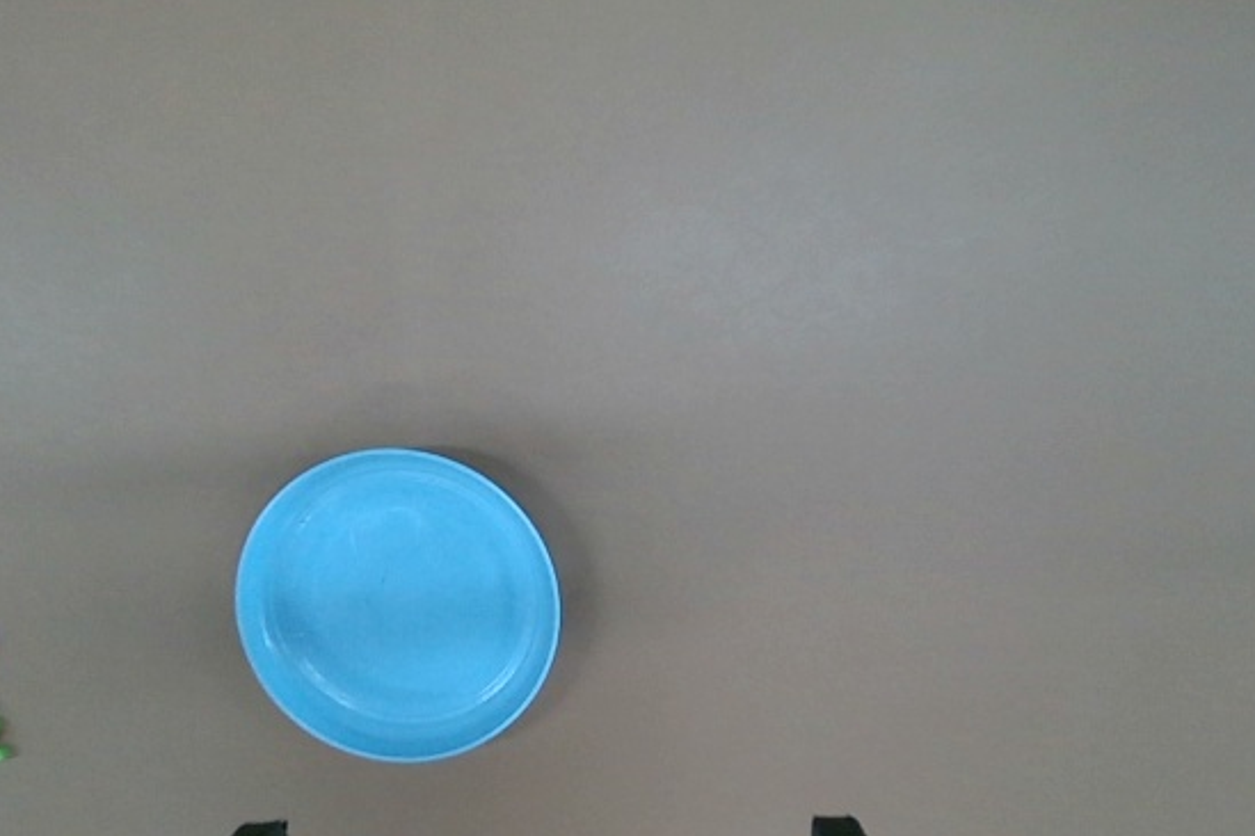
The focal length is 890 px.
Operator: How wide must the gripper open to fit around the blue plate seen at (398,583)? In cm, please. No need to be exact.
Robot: 20 centimeters
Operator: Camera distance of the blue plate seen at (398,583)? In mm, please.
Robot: 553 millimeters
